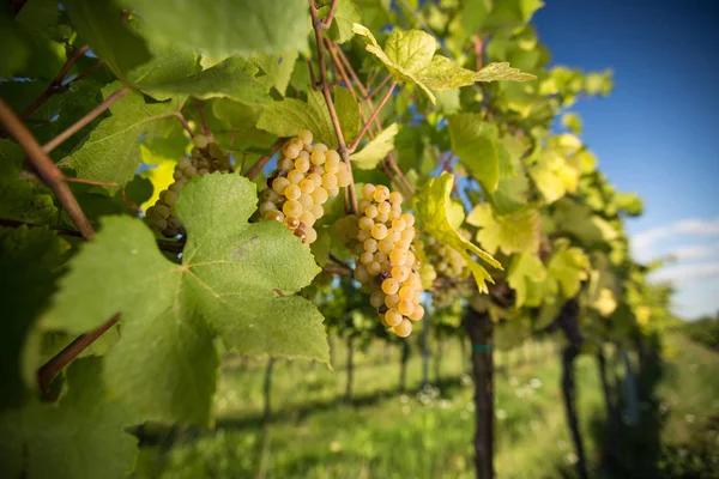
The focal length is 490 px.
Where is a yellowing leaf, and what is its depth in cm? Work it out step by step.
Pixel: (427, 65)
Edge pixels: (352, 29), (532, 79)
Size in pixels = √((532 - 352)² + (79 - 29)²) = 187 px
Real size ≈ 11.4 cm
Depth = focal length × real size / size in pixels = 490 × 11.4 / 187 = 29.9 cm
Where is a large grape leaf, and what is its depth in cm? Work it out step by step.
Pixel: (192, 298)
Edge pixels: (46, 327), (312, 258)
Size in pixels = √((312 - 46)² + (327 - 258)²) = 275 px
Real size ≈ 13.3 cm
Depth = focal length × real size / size in pixels = 490 × 13.3 / 275 = 23.7 cm
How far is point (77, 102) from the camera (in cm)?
35.4
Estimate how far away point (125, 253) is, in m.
0.219
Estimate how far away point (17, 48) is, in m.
0.229
